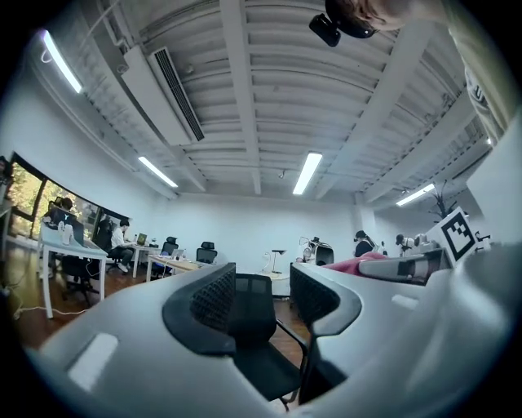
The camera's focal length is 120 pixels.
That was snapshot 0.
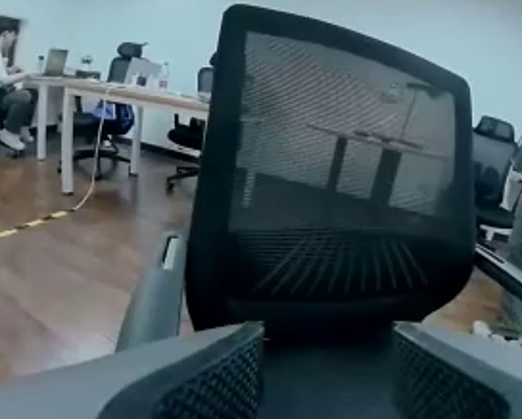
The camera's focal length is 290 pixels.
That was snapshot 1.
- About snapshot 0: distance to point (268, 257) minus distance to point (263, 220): -0.9 metres
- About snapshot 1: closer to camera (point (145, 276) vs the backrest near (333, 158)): point (145, 276)
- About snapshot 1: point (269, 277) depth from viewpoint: 0.4 metres
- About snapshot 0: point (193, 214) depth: 3.3 metres
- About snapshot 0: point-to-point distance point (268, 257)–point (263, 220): 1.1 metres
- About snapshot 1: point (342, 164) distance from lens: 0.4 metres
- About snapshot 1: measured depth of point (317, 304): 0.4 metres
